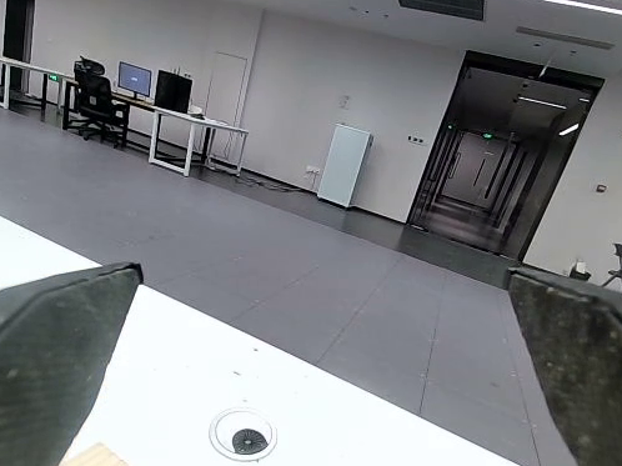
(1) From the camera's point of view, how much farther is the surface at <135, 386> than the surface at <85, 349> in cm? A rough figure will do.
Solution: 27 cm
(2) Compute the depth of the surface at <201, 342> in camera coordinates. In cm, please. A rough figure will do.
Solution: 43 cm
(3) Range to the surface at <108, 421> in cm? A rough figure will do.
Solution: 30 cm
(4) I want to know how far the surface at <25, 382> is from the camera. In cm, please. A rough figure will do.
Solution: 6 cm
(5) In this image, is the surface at <136, 444> over 20 cm away from the camera?
Solution: yes
